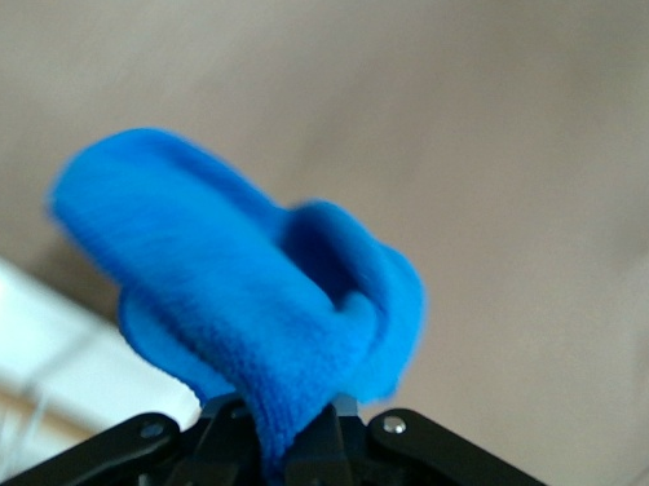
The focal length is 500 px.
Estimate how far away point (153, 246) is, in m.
0.12
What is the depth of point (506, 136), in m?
0.52
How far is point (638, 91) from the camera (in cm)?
60.6
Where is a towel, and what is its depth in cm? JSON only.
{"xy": [272, 304], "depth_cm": 10.9}
